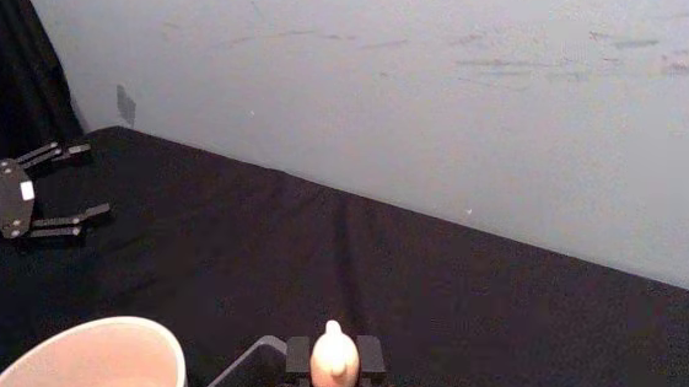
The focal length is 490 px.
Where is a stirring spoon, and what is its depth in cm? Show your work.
Pixel: (335, 376)
Edge pixels: (311, 383), (355, 383)
Size in the image = 355 - 311 = 44 px
Real size ≈ 1.3 cm
Distance from the camera = focal length × real size / size in the image = 490 × 1.3 / 44 = 14.5 cm
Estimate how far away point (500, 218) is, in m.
0.446
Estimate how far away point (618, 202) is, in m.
0.368
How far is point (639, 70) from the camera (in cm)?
31.5
